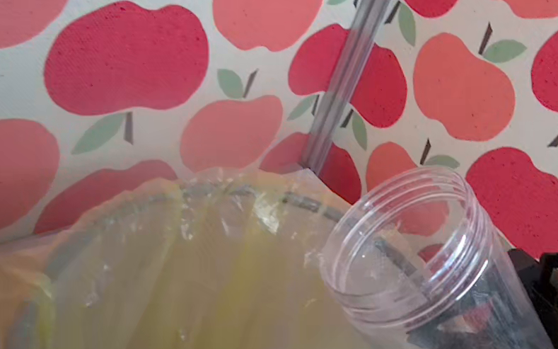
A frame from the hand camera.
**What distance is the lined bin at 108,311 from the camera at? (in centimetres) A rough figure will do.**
Roughly 28 centimeters

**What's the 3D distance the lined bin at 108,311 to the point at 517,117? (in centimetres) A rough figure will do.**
Roughly 59 centimeters

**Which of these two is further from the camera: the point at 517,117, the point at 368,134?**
The point at 368,134

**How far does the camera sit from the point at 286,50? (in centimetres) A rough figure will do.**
Roughly 76 centimeters

